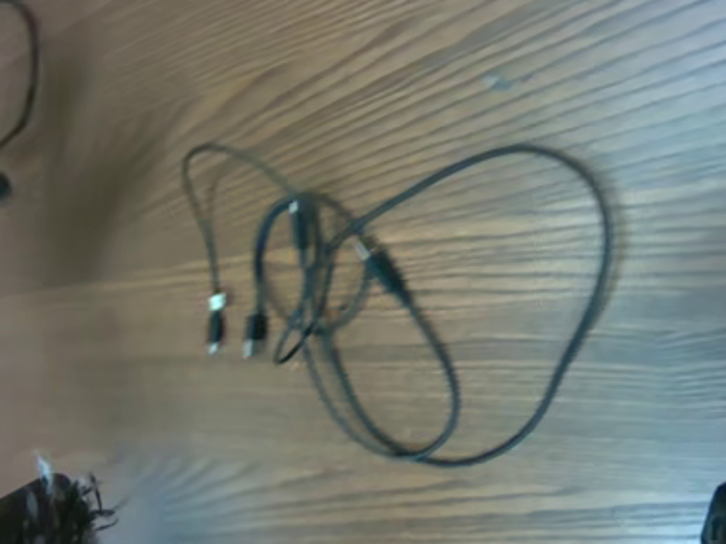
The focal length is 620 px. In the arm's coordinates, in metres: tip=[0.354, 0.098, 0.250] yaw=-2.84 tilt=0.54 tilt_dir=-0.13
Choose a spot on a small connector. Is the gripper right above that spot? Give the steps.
Small connector: pixel (259, 324)
Spot straight below the gripper: (648, 260)
Offset right in the picture ≈ -0.265 m
Offset up in the picture ≈ -0.073 m
Picture right, in the arm's axes = (cos(yaw), sin(yaw)) = (cos(-2.84), sin(-2.84)) = (-0.955, -0.297)
Picture up, in the arm's axes = (-sin(yaw), cos(yaw)) = (0.297, -0.955)
Move = offset right × picture right + offset up × picture up = -0.265 × (-0.955, -0.297) + (-0.073) × (0.297, -0.955) = (0.231, 0.148) m
New position = tip + move = (0.354, 0.098) + (0.231, 0.148) = (0.585, 0.246) m
Distance to move = √(0.231² + 0.148²) = 0.274 m
Lined up (within 0.02 m)? 0.274 ≥ 0.02, so no
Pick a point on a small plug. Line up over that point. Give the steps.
Small plug: pixel (215, 328)
Spot straight below the gripper: (648, 260)
Offset right in the picture ≈ -0.309 m
Offset up in the picture ≈ -0.082 m
Picture right, in the arm's axes = (cos(yaw), sin(yaw)) = (cos(-2.84), sin(-2.84)) = (-0.955, -0.297)
Picture up, in the arm's axes = (-sin(yaw), cos(yaw)) = (0.297, -0.955)
Move = offset right × picture right + offset up × picture up = -0.309 × (-0.955, -0.297) + (-0.082) × (0.297, -0.955) = (0.271, 0.170) m
New position = tip + move = (0.354, 0.098) + (0.271, 0.170) = (0.625, 0.268) m
Distance to move = √(0.271² + 0.170²) = 0.320 m
Lined up before moving (within 0.02 m)? 0.320 ≥ 0.02, so no
